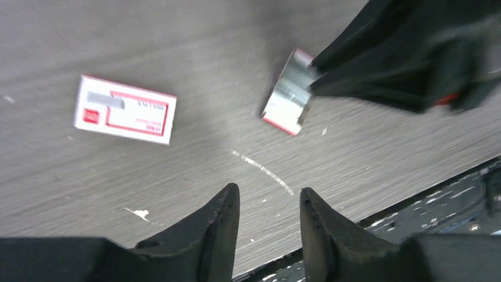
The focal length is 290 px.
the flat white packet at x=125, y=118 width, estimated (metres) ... 0.040
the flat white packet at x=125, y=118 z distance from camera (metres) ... 0.223
